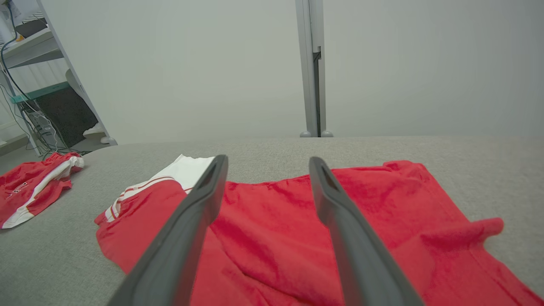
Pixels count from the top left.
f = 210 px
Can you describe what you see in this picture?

Past my two dark gripper fingers, I see red and white pieces of cloth lying on a grey surface, with pale panels behind it and some cables off to the left.

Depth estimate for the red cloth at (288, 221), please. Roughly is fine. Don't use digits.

twenty-two centimetres

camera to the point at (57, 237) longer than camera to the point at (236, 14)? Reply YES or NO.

NO

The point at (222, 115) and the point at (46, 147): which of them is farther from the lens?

the point at (46, 147)

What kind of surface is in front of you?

It's a plain grey surface with pale panels behind it.

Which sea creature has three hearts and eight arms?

An octopus

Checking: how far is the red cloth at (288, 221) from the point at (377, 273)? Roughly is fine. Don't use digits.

sixteen centimetres

